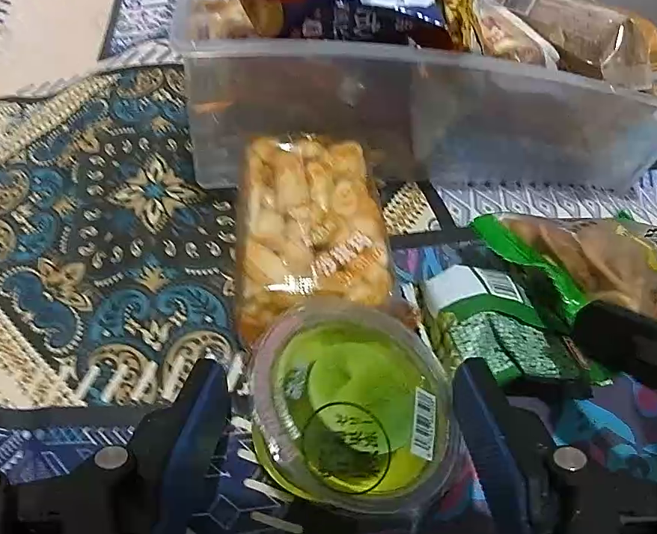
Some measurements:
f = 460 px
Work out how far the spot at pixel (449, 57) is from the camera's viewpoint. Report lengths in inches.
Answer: 5.7in or so.
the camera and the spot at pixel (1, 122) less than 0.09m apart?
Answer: no
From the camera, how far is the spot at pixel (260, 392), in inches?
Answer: Estimated at 3.9in.
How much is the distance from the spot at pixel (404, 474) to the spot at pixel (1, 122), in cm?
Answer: approx 24.8cm
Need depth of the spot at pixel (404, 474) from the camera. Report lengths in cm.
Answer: Its depth is about 9.8cm.
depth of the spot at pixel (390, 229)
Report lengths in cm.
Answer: Depth: 18.6cm.
